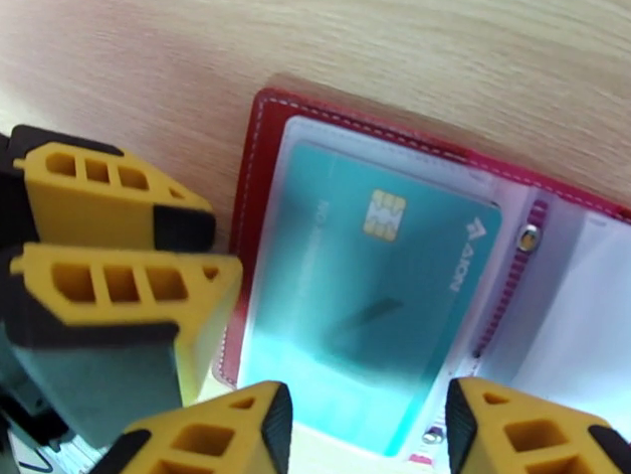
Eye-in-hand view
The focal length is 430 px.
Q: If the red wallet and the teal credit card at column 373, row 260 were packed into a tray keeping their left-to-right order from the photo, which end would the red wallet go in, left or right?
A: left
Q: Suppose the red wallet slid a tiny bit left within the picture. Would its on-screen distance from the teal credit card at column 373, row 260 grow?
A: yes
